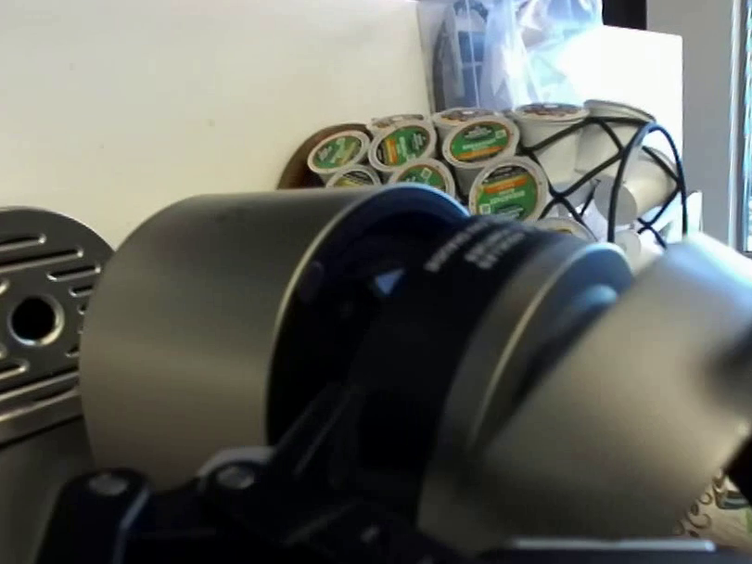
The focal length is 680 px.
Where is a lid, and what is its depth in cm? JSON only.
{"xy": [510, 187], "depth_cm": 40.5}
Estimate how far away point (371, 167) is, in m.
0.468
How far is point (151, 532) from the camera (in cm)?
9.6
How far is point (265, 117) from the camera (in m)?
0.498
